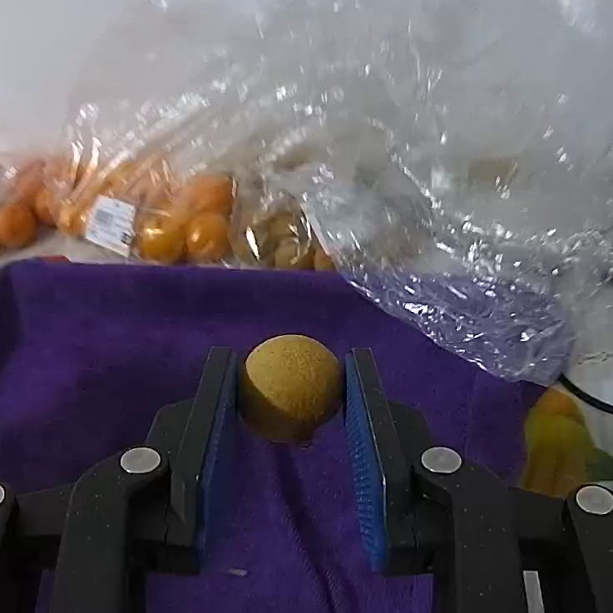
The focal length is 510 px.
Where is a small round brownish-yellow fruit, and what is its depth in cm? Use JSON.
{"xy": [289, 387], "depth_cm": 11.0}
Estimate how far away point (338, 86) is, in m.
0.29
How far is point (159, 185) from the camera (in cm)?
36.9
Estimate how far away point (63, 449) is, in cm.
24.2
